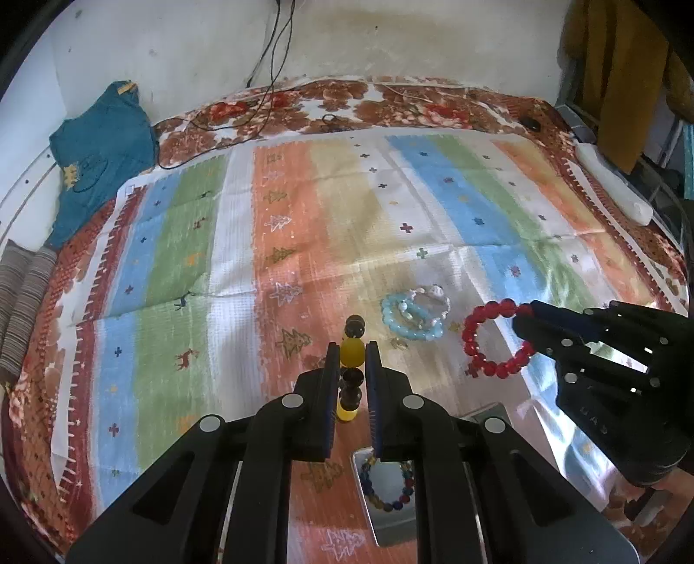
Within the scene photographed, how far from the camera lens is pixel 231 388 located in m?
0.255

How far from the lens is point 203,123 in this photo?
2.010ft

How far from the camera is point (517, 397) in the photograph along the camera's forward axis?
24.0cm

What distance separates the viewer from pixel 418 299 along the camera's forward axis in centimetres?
32.8

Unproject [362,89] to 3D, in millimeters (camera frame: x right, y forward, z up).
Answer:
(33, 678, 624)

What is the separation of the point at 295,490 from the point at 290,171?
0.510 m

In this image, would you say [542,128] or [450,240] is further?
[542,128]

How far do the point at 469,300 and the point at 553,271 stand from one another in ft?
0.647

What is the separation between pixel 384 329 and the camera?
1.008 feet

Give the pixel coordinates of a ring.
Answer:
(495,342)

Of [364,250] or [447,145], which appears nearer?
[364,250]

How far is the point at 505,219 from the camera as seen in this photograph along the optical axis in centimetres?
42.3

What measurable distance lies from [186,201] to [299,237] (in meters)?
0.272

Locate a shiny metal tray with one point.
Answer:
[385,521]

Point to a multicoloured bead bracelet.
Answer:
[387, 485]

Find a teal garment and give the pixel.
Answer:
(101, 147)

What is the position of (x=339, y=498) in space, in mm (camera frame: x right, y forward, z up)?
(-11, 196, -202)

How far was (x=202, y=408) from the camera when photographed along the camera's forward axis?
0.238 meters

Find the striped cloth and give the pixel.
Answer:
(243, 260)

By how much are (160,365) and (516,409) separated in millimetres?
426

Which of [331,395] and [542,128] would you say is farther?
[542,128]

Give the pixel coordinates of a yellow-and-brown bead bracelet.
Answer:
(350,382)

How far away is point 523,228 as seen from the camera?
0.413 m
